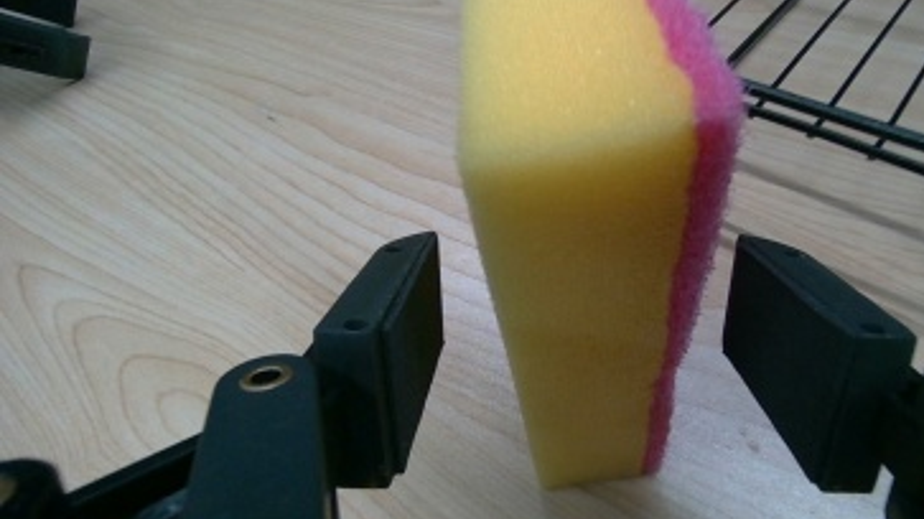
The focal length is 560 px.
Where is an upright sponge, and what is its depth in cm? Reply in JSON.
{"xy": [591, 192], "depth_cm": 5.9}
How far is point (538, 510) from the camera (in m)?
0.136
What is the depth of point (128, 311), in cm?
18.8
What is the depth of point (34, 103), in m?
0.281
